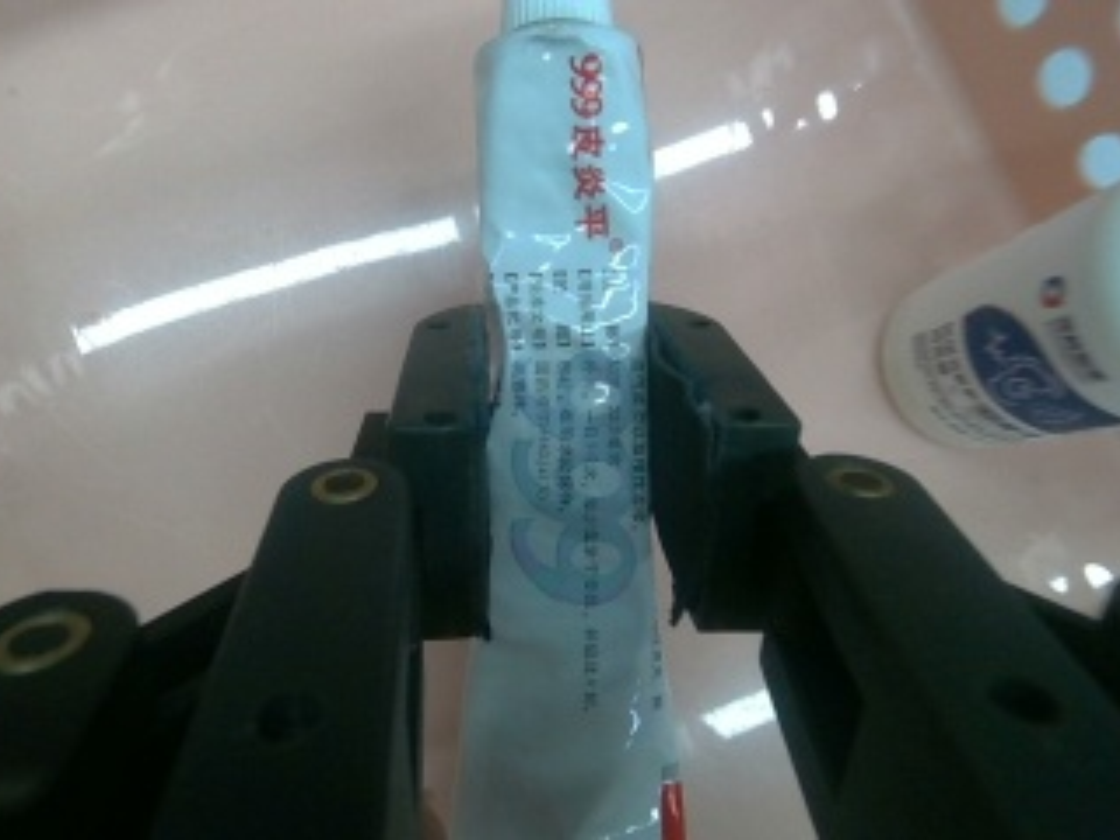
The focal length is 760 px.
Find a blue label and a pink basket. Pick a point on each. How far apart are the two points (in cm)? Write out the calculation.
Blue label: pixel (1034, 372), depth ≈ 10.0 cm
Pink basket: pixel (134, 211), depth ≈ 13.1 cm
Offset across the image ≈ 13.8 cm
Depth offset = 13.1 - 10.0 = 3.1 cm
Total distance = √(offset across the image² + depth offset²) = √(13.8² + 3.1²) = 14.1 cm
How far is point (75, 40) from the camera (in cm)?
13.4
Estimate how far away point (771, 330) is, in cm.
13.5
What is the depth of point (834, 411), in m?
0.134
